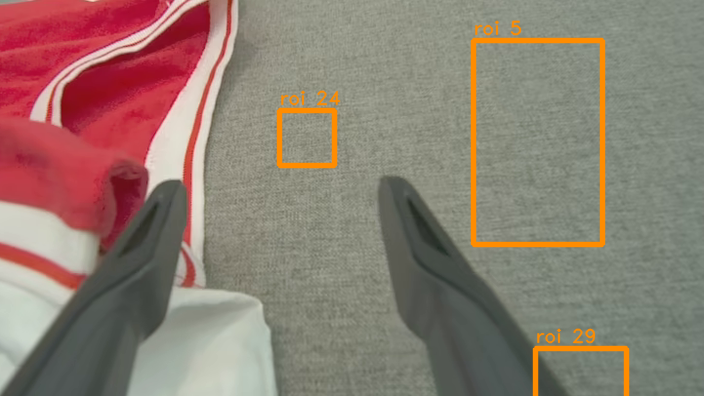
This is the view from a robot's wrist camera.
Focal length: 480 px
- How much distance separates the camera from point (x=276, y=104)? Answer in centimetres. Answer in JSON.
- {"answer_cm": 19.6}
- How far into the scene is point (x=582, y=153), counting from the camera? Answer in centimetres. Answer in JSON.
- {"answer_cm": 16.9}
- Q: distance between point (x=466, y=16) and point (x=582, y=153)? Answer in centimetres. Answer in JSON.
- {"answer_cm": 9.0}
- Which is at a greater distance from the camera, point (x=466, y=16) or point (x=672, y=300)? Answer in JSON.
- {"answer": "point (x=466, y=16)"}
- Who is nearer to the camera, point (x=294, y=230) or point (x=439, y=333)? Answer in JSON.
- {"answer": "point (x=439, y=333)"}
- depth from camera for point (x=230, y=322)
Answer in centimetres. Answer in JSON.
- {"answer_cm": 13.5}
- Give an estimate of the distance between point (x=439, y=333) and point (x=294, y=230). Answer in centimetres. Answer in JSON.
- {"answer_cm": 8.3}
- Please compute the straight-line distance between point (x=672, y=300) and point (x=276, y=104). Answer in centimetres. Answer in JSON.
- {"answer_cm": 14.0}
